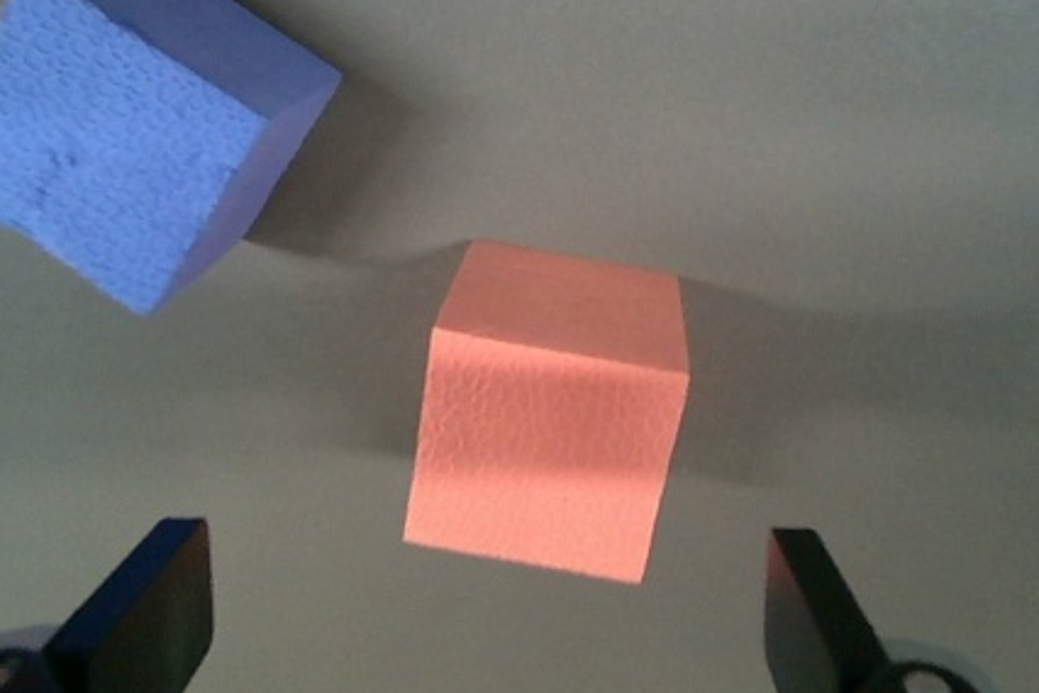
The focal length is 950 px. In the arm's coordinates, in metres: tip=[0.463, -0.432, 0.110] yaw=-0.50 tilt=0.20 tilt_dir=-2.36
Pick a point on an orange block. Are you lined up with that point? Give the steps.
Orange block: at (554, 391)
Spot straight below the gripper: (517, 424)
Error right in the image ≈ 0.009 m
Error up in the image ≈ 0.009 m
Image right, in the arm's axes = (cos(yaw), sin(yaw)) = (cos(-0.50), sin(-0.50)) = (0.878, -0.479)
Image up, in the arm's axes = (-sin(yaw), cos(yaw)) = (0.479, 0.878)
Move = error right × image right + error up × image up = 0.009 × (0.878, -0.479) + 0.009 × (0.479, 0.878) = (0.012, 0.004) m
Target = tip + move = (0.463, -0.432) + (0.012, 0.004) = (0.475, -0.428) m
Distance to move = √(0.012² + 0.004²) = 0.013 m
Lined up (within 0.02 m)? 0.013 < 0.02, so yes
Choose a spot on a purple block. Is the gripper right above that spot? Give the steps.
Purple block: at (132, 120)
Spot straight below the gripper: (517, 424)
Error right in the image ≈ -0.081 m
Error up in the image ≈ 0.071 m
Image right, in the arm's axes = (cos(yaw), sin(yaw)) = (cos(-0.50), sin(-0.50)) = (0.878, -0.479)
Image up, in the arm's axes = (-sin(yaw), cos(yaw)) = (0.479, 0.878)
Move = error right × image right + error up × image up = -0.081 × (0.878, -0.479) + 0.071 × (0.479, 0.878) = (-0.037, 0.101) m
Target = tip + move = (0.463, -0.432) + (-0.037, 0.101) = (0.426, -0.331) m
Distance to move = √((-0.037)² + 0.101²) = 0.108 m
Lined up (within 0.02 m)? 0.108 ≥ 0.02, so no
